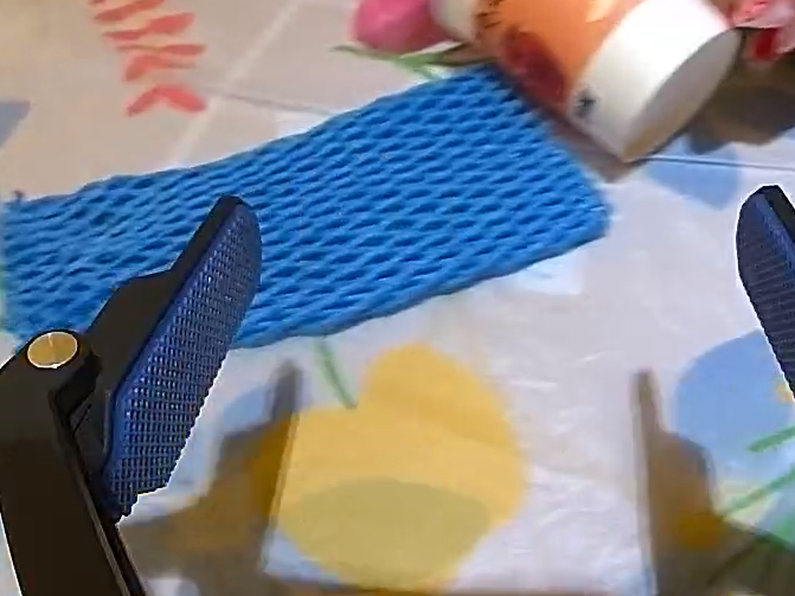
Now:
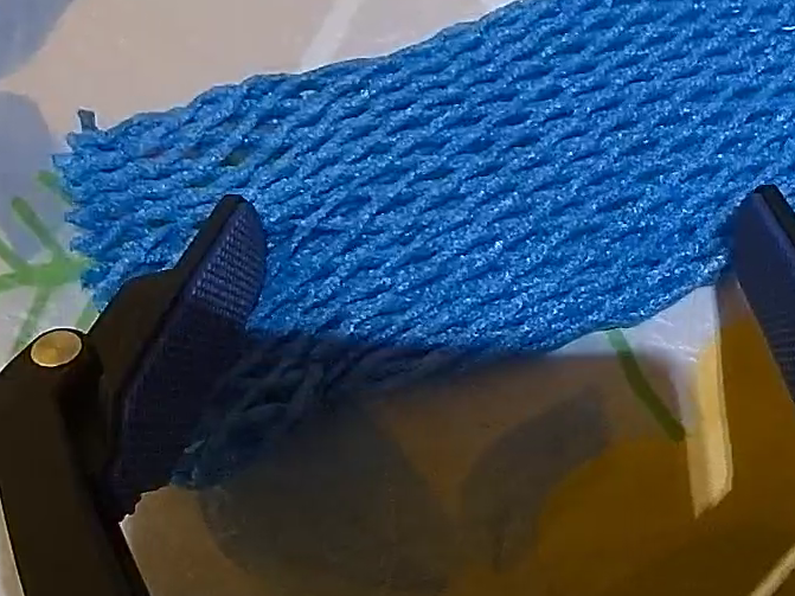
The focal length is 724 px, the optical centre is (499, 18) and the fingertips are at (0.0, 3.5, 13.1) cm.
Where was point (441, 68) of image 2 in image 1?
[227, 174]
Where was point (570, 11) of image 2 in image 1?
[316, 142]
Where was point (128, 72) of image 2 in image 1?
[51, 168]
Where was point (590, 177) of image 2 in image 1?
[304, 251]
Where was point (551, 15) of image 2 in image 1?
[303, 145]
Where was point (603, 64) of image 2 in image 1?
[327, 176]
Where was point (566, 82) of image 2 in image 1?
[300, 186]
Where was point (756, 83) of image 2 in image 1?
[434, 191]
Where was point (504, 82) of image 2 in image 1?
[262, 185]
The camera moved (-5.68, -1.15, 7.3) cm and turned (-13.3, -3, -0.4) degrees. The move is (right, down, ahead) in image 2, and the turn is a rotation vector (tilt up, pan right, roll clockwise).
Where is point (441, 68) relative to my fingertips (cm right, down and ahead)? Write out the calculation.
Same point in image 1: (227, 174)
Lens distortion: too large to triangulate
Depth ≈ 13.7 cm
Right of the camera = (x - centre x) * depth / focal length = (441 - 499) * 13.7 / 724 = -1.1 cm
Down from the camera = (y - centre y) * depth / focal length = (68 - 18) * 13.7 / 724 = 0.9 cm
From the fingertips = (right, down, depth) - fingertips = (-1.1, 0.9, 13.7) - (0.0, 3.5, 13.1) = (-1.1, -2.6, 0.6) cm
Between the fingers? no
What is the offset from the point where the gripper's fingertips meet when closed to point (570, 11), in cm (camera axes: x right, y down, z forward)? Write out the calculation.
Same point in image 1: (316, 142)
Lens distortion: small
With the camera's turn undone = (316, 142) rotated by (13.3, 3, 0.4) degrees = (358, -29)
Disparity in x = 358 - 570 = -212 px
Pixels from centre = 358 - 499 = -141 px
Depth = (focal length * move right - pixels from centre * move ahead) / disparity = (724 * (-5.68) - (-141) * 7.3) / (-212) = (-4112.32 - (-1029.3)) / (-212) = -3083.02 / (-212) = 14.5 cm
Right of the camera = (x - centre x) * depth / focal length = (570 - 499) * 14.5 / 724 = 1.4 cm
Down from the camera = (y - centre y) * depth / focal length = (11 - 18) * 14.5 / 724 = -0.1 cm
From the fingertips = (right, down, depth) - fingertips = (1.4, -0.1, 14.5) - (0.0, 3.5, 13.1) = (1.4, -3.6, 1.4) cm
Between the fingers? no
